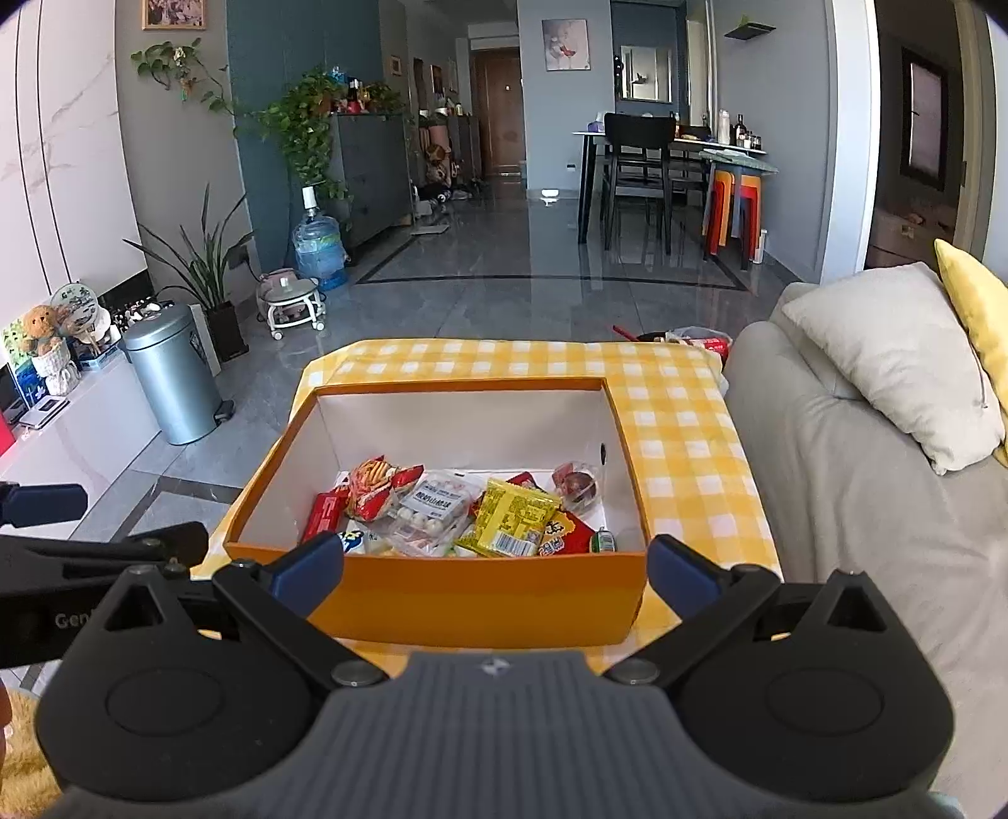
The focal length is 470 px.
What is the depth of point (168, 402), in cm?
120.3
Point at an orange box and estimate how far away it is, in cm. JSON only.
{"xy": [478, 605], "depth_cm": 30.3}
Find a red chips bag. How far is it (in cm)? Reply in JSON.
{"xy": [374, 482], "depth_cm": 43.4}
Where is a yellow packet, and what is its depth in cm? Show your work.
Pixel: (514, 516)
Edge pixels: (480, 507), (543, 539)
Apparent span = √((543 − 480)² + (539 − 507)²) = 71 px
Real span ≈ 6.1 cm
Depth = focal length × real span / apparent span = 470 × 6.1 / 71 = 40.4 cm
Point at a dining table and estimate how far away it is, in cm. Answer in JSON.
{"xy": [722, 144], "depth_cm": 236.2}
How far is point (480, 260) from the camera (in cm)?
261.7
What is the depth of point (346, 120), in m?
2.312
